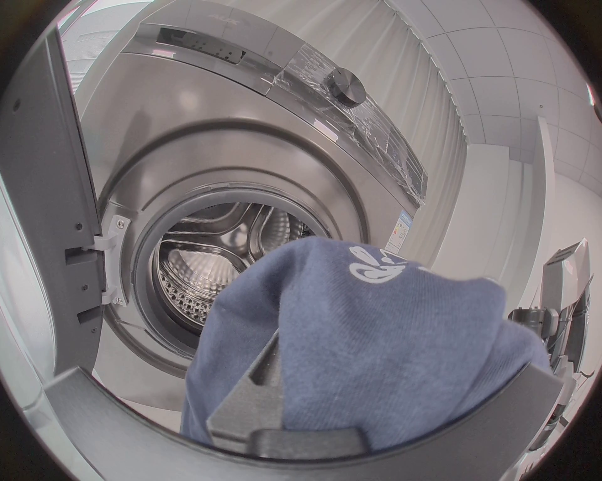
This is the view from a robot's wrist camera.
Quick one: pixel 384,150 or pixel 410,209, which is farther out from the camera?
pixel 410,209
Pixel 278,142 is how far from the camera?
~17.4 centimetres
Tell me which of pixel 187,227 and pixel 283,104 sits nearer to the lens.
pixel 283,104
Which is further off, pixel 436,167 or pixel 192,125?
pixel 436,167
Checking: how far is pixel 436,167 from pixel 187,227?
~197.3 centimetres
